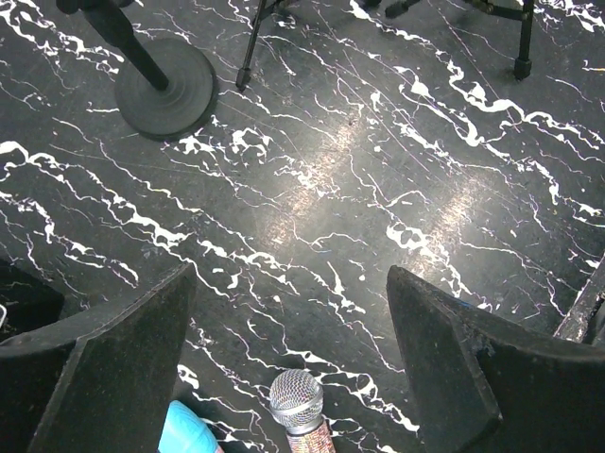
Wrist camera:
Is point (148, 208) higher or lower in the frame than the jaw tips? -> higher
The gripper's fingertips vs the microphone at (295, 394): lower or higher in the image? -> higher
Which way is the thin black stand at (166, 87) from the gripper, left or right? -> left
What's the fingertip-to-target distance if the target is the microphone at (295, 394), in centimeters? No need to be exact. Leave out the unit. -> 23
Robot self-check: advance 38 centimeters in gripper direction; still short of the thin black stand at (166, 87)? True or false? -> false
